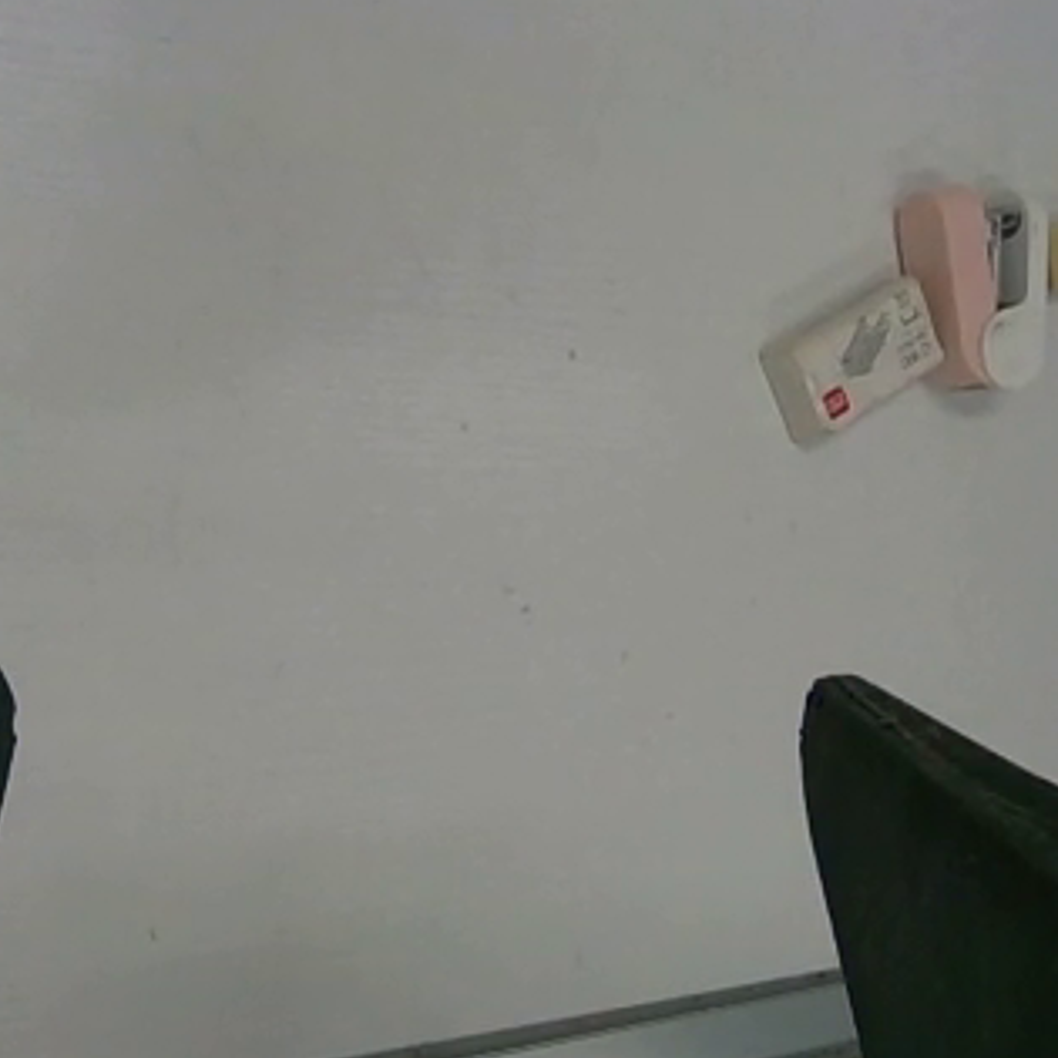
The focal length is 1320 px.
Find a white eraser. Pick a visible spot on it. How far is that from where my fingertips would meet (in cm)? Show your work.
Where the fingertips would meet: pixel (398, 694), depth ≈ 14.9 cm
White eraser: pixel (844, 364), depth ≈ 39.3 cm
Forward = object depth - fingertip depth = 39.3 - 14.9 = 24.4 cm
Right of the fingertips ≈ 12.5 cm
Down from the fingertips ≈ -7.1 cm
Distance = √(forward² + right² + down²) = √(24.4² + 12.5² + (-7.1)²) = 28.3 cm
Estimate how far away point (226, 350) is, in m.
0.33
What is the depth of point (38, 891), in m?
0.32
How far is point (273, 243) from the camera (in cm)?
33.6
